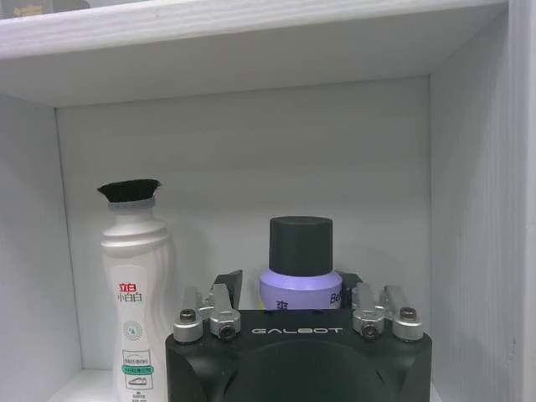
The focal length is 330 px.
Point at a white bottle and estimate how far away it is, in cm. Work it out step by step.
Pixel: (138, 247)
Edge pixels: (113, 294), (173, 288)
Span in pixels = sqrt((173 - 113)^2 + (294 - 288)^2) = 60 px
True span ≈ 3.4 cm
Depth = focal length * true span / span in pixels = 330 * 3.4 / 60 = 18.7 cm
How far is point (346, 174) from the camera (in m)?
0.23
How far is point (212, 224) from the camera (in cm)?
24.7
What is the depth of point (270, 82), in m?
0.21
